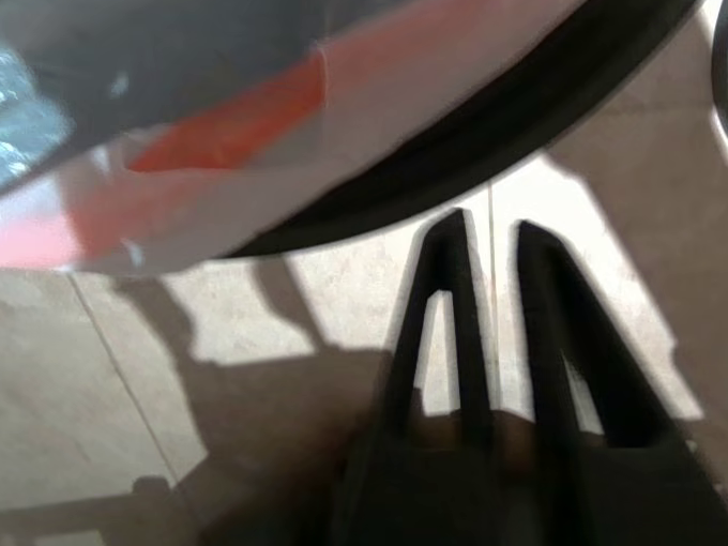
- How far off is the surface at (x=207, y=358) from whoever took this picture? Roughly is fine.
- The camera is 58 centimetres from the surface at (x=207, y=358).
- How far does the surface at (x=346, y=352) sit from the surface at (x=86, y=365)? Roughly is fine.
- Approximately 21 centimetres.
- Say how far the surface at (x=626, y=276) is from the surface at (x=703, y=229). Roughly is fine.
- roughly 7 centimetres
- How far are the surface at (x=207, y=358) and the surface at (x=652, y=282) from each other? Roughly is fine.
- approx 36 centimetres
